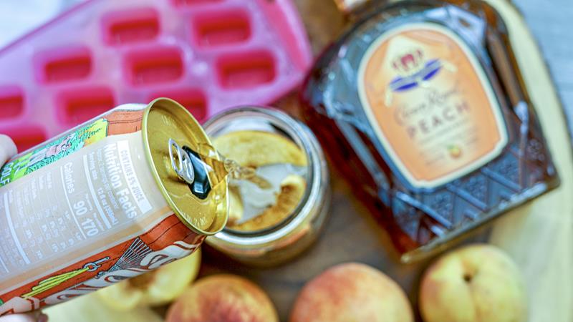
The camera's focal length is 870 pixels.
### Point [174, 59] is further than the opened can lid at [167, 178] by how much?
about 171 mm

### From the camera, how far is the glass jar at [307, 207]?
about 429 mm

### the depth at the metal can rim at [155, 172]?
about 319 mm

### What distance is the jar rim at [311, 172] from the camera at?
about 429 mm

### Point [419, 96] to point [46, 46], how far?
about 209 mm

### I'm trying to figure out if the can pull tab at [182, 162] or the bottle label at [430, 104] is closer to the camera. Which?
the can pull tab

